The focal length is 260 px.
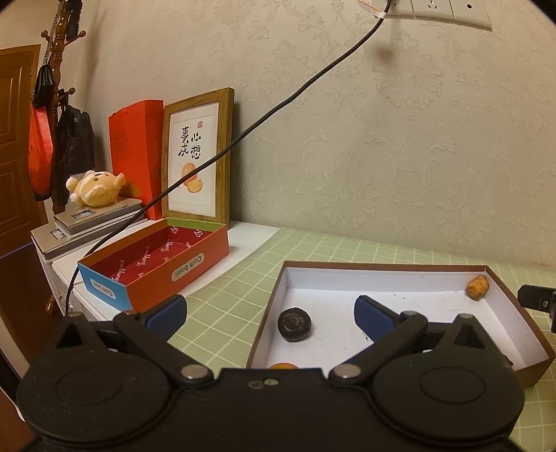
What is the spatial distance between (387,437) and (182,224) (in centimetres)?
55.2

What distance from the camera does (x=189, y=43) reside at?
583 millimetres

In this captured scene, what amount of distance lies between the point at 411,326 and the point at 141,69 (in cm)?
103.7

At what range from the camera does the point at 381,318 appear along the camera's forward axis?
10.6 cm

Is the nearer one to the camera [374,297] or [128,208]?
[374,297]

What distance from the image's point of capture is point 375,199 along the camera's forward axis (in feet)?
1.683

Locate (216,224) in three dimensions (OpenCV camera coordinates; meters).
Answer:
(-0.110, -0.023, 0.497)

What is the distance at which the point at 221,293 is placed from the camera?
37.6 cm

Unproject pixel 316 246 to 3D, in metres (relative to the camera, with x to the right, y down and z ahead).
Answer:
(0.084, 0.021, 0.506)

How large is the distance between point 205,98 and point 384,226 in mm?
527

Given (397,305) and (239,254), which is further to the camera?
(239,254)

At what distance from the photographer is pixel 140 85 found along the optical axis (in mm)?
733

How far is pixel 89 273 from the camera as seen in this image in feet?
1.089

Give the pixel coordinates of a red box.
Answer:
(163,261)

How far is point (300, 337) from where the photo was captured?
0.896ft

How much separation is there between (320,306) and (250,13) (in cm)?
68.0

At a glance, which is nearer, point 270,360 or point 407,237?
point 270,360

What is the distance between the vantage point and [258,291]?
376mm
